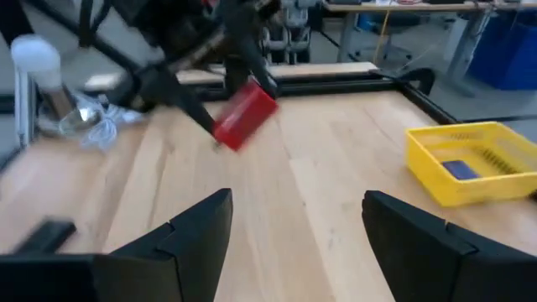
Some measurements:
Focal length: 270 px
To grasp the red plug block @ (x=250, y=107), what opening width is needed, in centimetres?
3.4 centimetres.
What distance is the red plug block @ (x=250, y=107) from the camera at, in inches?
8.6 inches.
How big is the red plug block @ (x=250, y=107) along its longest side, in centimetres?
5.6 centimetres.
